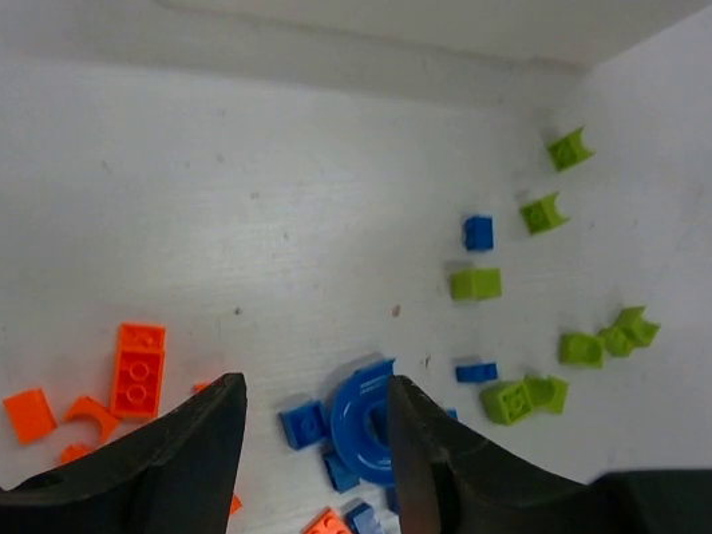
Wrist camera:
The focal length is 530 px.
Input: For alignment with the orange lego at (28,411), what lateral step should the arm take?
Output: Approximately 0.096 metres to the left.
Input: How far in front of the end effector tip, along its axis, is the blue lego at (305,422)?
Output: 0.021 metres more.
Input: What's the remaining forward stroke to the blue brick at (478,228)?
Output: Close to 0.110 metres.
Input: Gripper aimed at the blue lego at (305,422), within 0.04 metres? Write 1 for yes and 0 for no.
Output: 0
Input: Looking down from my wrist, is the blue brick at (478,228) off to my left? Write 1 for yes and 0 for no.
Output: 0
